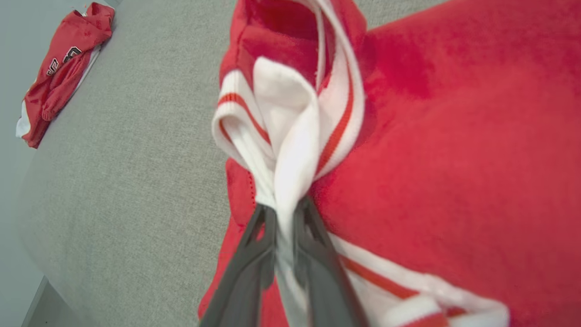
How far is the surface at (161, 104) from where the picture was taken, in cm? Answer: 24.8 cm
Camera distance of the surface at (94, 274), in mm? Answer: 223 mm
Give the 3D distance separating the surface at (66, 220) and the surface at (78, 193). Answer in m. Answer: 0.031 m
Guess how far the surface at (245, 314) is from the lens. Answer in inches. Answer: 2.4 in
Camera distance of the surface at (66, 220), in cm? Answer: 27.4 cm
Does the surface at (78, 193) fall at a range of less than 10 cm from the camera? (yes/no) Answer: no
